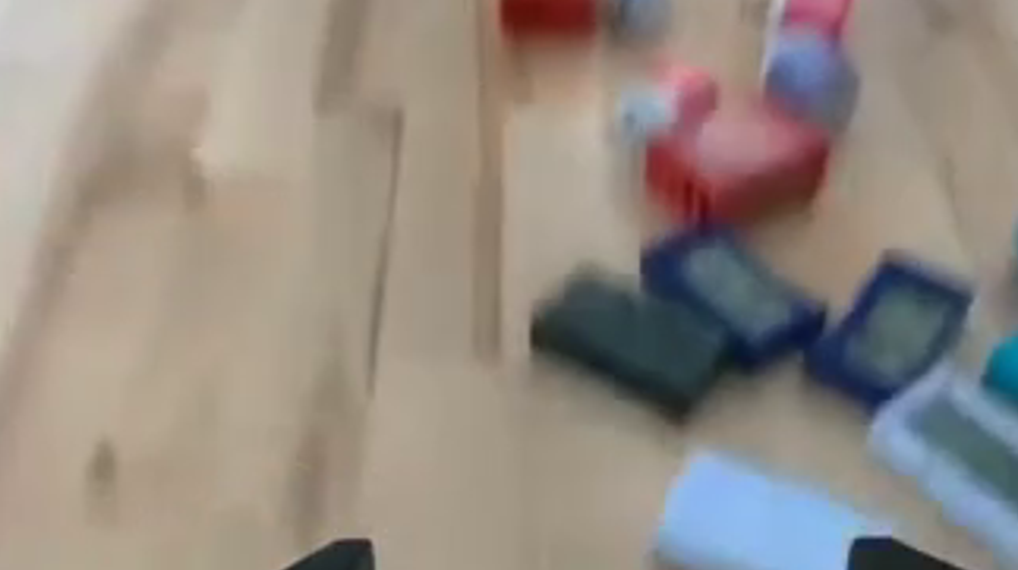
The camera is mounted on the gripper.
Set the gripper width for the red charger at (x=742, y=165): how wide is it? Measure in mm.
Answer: roughly 69 mm
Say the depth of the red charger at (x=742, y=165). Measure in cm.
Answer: I'd say 38.4 cm.
